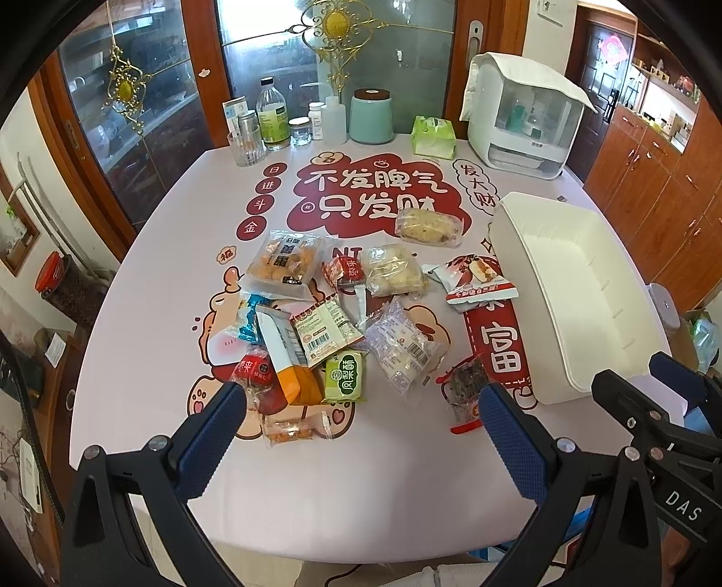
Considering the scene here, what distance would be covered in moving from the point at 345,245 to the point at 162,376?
1.077ft

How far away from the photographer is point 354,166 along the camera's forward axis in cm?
54.2

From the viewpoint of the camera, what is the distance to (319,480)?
0.24 m

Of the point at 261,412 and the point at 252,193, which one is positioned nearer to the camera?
the point at 261,412

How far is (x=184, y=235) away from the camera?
442 mm

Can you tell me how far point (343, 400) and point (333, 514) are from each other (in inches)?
4.95

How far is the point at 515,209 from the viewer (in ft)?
1.26

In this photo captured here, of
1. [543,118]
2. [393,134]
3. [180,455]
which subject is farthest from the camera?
[393,134]

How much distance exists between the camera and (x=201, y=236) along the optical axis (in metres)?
0.44

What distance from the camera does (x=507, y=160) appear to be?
0.54 metres

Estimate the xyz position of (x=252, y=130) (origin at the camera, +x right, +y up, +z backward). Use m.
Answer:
(-0.263, 0.436, -0.550)

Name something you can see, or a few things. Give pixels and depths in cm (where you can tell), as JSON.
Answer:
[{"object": "green tissue pack", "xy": [434, 144], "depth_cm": 54.6}, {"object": "teal canister", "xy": [371, 117], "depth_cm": 53.8}, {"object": "green-labelled bottle", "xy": [272, 117], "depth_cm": 52.5}, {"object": "glass", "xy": [246, 145]}, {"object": "white cabinet", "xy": [526, 131], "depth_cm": 45.3}]

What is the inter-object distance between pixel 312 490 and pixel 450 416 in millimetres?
167

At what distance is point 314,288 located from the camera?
0.37m

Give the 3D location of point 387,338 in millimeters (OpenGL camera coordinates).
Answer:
(29, -33, -286)

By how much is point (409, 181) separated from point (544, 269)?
1.009 ft

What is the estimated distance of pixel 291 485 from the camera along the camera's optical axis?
23.9 cm

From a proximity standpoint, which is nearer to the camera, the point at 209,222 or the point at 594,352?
the point at 594,352
